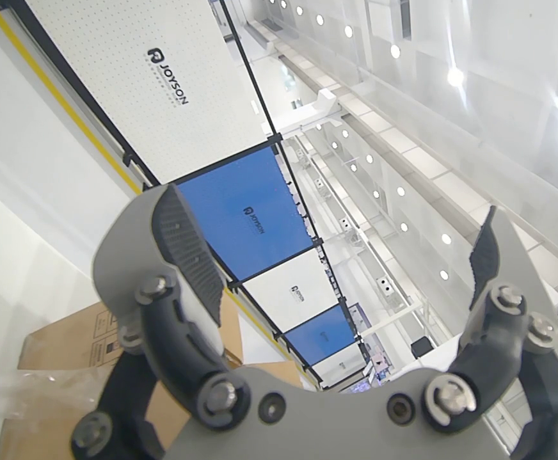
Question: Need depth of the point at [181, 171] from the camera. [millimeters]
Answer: 2609 mm.

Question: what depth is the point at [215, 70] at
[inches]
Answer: 84.1 in.

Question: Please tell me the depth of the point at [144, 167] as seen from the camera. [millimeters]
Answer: 2525 mm.

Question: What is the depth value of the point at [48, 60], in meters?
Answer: 1.918 m.

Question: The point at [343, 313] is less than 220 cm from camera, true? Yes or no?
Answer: No.

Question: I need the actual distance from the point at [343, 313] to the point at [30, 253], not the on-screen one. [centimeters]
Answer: 446.9 cm.

